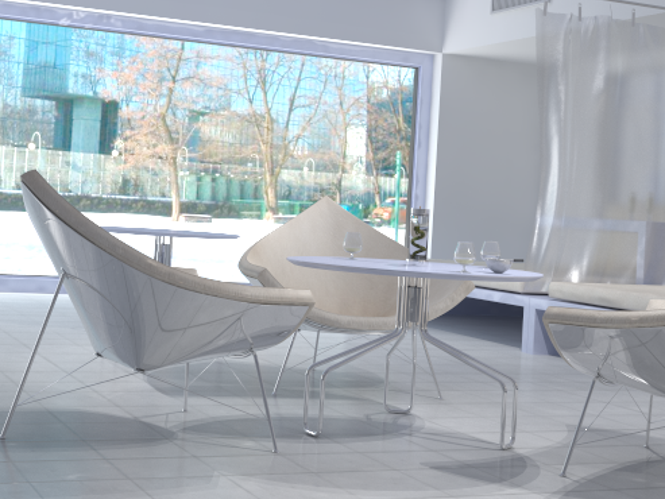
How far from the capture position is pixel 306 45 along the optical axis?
29.7 feet

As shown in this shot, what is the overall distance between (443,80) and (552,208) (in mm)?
3121

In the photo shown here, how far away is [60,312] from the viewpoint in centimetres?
706

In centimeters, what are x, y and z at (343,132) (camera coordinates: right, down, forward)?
(10, -108, 1106)

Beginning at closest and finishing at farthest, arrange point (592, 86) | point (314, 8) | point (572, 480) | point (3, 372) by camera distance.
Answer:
point (572, 480)
point (3, 372)
point (592, 86)
point (314, 8)

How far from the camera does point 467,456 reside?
3.59 metres

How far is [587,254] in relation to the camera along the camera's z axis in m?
6.64

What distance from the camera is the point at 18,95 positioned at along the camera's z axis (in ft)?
32.0

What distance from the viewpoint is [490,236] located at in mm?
9706

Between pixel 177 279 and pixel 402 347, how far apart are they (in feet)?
11.0

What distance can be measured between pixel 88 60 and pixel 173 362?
706cm

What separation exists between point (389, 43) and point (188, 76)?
2067mm

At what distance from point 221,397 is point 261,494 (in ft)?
4.71

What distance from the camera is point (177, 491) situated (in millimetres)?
2906

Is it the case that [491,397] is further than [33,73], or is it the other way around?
[33,73]

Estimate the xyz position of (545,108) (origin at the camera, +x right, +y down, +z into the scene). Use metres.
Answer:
(1.16, -0.77, 6.55)

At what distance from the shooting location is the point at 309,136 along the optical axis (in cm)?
1091

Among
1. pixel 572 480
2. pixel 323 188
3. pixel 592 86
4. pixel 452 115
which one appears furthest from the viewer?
pixel 323 188

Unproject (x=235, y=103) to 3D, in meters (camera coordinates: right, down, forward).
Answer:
(-0.87, -1.30, 10.58)

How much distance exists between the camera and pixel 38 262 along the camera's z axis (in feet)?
32.5

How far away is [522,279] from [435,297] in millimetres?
1096

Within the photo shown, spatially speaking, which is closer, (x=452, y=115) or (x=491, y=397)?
(x=491, y=397)

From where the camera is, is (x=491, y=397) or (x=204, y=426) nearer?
(x=204, y=426)
